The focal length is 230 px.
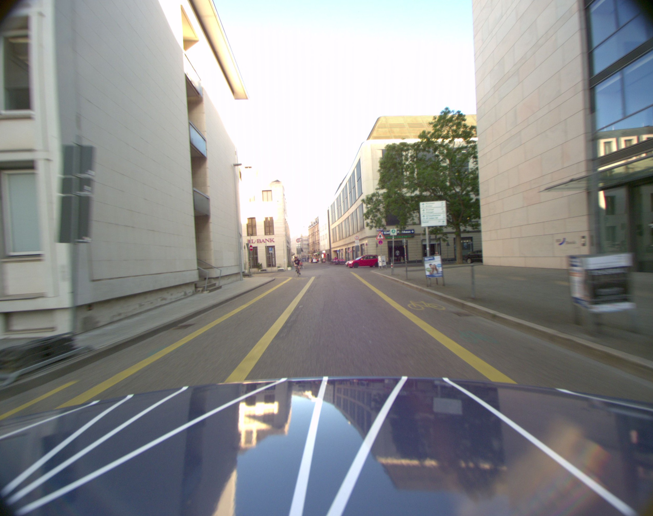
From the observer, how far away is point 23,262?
527 cm

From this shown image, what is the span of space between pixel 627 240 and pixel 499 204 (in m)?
6.69

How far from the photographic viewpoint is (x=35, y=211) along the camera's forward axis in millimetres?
5261

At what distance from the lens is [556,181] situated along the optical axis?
11170 mm

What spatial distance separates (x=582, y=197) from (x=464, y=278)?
5.66 meters

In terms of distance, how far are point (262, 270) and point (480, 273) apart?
24359mm

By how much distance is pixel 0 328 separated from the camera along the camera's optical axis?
5.13 metres

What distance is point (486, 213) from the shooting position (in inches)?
637

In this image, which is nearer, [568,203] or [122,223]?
[122,223]

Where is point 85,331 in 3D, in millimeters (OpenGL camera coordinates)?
(-5821, -1764, -5582)

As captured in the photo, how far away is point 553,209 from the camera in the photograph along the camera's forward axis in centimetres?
1134

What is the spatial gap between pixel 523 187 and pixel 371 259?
16581mm

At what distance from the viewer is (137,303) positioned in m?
7.31

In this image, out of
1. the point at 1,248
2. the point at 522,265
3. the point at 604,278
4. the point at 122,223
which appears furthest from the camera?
the point at 522,265

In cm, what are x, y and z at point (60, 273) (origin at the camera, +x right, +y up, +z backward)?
(-578, -33, -504)

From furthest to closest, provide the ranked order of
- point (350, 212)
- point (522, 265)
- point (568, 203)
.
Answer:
point (350, 212) > point (522, 265) > point (568, 203)

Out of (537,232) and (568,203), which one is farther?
(537,232)

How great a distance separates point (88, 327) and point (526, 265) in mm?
18582

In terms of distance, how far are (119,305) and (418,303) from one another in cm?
928

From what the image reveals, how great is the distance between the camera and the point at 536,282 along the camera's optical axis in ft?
30.1

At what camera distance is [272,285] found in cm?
1519

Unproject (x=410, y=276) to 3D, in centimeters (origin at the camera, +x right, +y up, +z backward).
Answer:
(529, -116, -1488)
